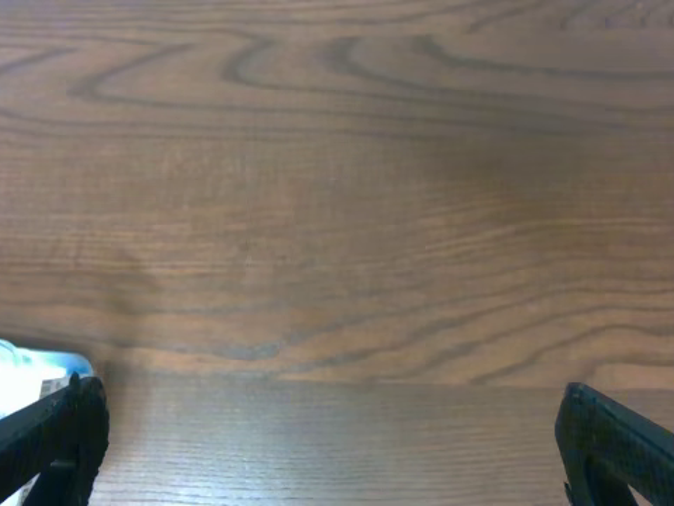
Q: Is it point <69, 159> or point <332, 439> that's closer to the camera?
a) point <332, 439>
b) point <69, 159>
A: a
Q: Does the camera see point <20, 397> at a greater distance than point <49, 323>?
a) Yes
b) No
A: b
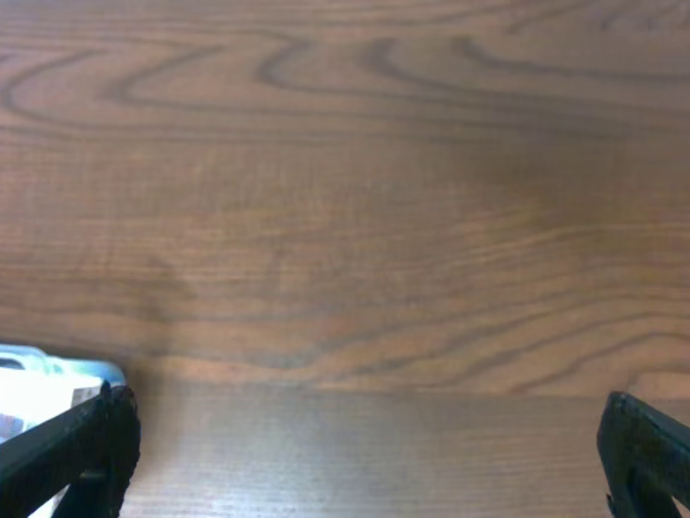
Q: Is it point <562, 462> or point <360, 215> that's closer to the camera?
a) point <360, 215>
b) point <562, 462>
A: b
